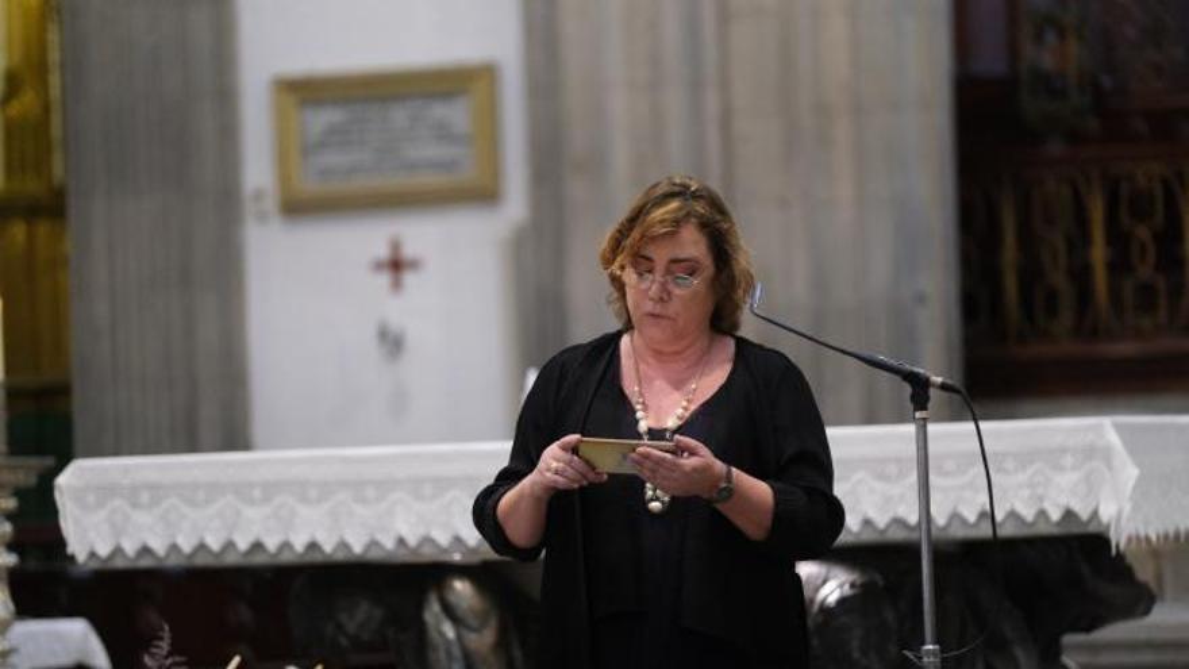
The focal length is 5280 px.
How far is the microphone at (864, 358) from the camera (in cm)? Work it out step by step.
Edges: (752, 289), (961, 394)
Real size across the view ≈ 43.6 cm
Apparent size = √((961 − 752)² + (394 − 289)²) = 234 px
Distance from the camera = focal length × real size ÷ apparent size = 5280 × 43.6 ÷ 234 = 983.8 cm
